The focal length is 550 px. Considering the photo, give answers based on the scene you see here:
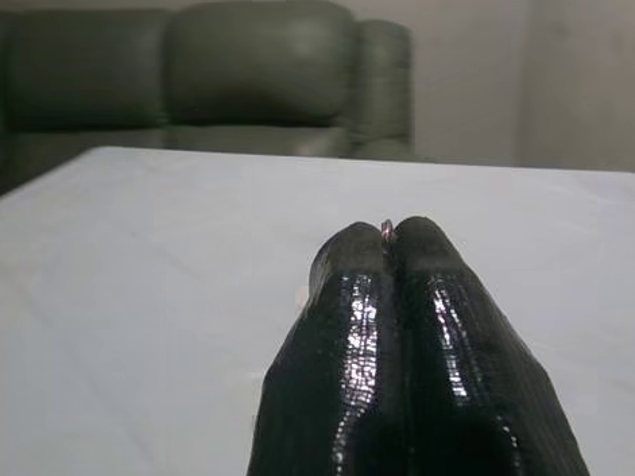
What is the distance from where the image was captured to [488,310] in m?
0.070

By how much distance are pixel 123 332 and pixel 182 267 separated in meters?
0.098

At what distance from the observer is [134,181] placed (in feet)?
2.668

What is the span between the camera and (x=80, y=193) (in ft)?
2.531

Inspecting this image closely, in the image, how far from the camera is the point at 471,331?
66 mm

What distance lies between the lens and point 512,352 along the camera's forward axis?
0.215ft

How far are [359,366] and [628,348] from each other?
36.7 cm

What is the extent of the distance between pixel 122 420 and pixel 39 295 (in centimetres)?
17.1

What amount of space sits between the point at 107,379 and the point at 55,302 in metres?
0.114

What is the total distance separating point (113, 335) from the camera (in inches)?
15.05

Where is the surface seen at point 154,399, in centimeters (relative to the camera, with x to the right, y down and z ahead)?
(-9.3, 9.2, 32.3)

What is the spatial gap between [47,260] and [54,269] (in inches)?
0.77

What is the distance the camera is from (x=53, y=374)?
1.135 feet

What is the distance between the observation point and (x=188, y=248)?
50.9 cm

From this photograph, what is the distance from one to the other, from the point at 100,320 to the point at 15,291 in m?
0.091

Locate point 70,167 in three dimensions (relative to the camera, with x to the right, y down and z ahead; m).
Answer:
(-0.376, -0.107, 0.852)

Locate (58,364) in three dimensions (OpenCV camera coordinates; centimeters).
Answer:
(-16.1, 7.9, 35.4)

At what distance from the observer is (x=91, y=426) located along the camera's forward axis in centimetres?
30.6
